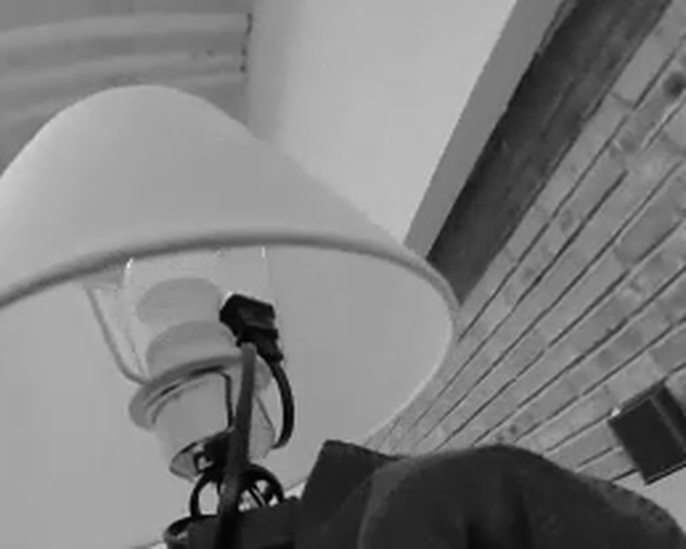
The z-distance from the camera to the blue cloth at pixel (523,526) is 3 inches.
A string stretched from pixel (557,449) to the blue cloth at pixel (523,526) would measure 34 inches.
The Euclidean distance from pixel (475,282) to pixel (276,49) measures 46 inches.
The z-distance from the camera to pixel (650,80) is 20 inches.
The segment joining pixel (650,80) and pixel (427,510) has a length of 29 inches.
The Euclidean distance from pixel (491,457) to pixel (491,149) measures 34 inches.
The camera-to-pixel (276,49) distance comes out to 59 inches.
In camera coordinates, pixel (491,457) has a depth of 3 inches.
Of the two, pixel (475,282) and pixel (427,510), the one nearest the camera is pixel (427,510).
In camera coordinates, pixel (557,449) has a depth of 29 inches.
